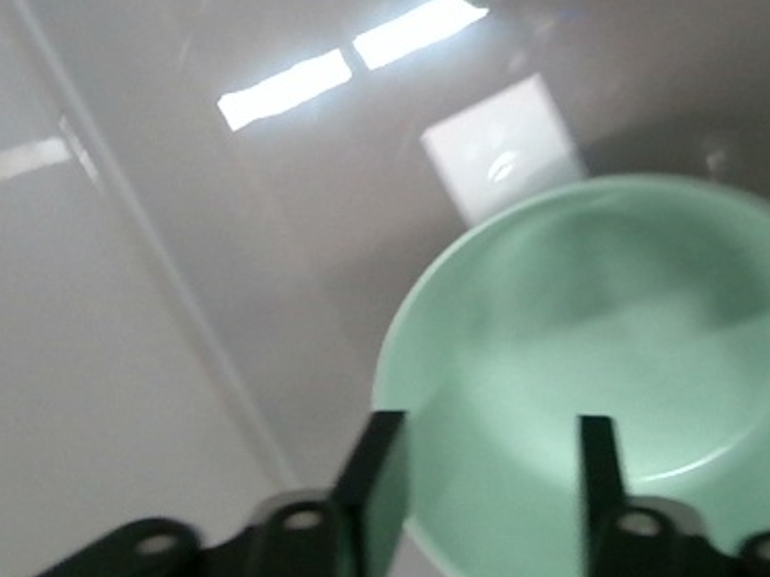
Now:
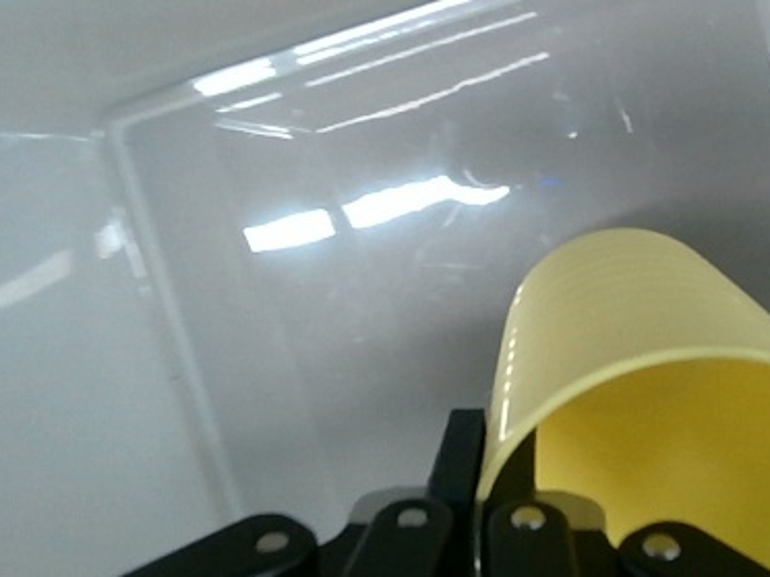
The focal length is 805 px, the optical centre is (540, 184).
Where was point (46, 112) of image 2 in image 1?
out of view
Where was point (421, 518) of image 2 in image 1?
on the gripper
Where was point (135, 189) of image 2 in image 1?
out of view
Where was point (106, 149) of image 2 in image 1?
out of view
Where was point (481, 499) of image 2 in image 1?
on the gripper
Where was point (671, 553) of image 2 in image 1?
on the gripper
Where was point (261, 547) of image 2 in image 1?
on the gripper
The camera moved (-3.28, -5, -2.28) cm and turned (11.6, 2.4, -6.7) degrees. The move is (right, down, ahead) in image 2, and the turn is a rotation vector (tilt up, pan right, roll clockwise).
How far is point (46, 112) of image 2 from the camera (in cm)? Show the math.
In image 1: out of view, so can't triangulate
Depth ≈ 21.4 cm
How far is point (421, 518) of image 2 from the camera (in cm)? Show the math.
In image 1: it moves with the camera, so can't triangulate
Depth ≈ 11.8 cm
